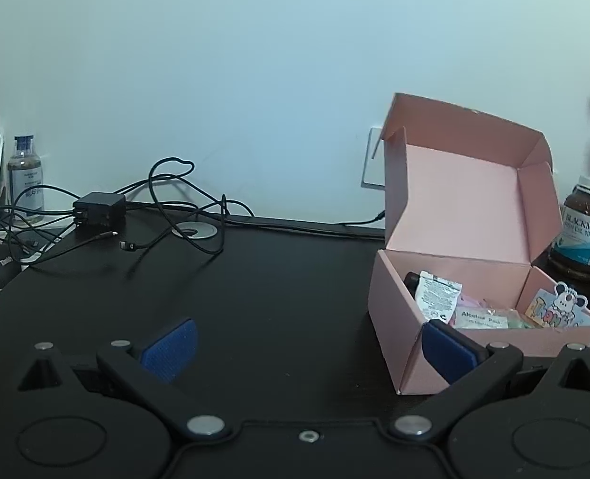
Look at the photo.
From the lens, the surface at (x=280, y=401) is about 20.0 cm away.
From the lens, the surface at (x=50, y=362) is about 7.6 cm away.
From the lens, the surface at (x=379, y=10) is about 46.3 cm away.
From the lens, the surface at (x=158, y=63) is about 46.6 cm away.
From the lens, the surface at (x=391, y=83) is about 50.5 cm away.
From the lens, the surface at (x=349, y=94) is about 50.7 cm away.
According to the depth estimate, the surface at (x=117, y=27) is 43.7 cm from the camera.
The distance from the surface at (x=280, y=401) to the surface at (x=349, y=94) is 45.3 cm.
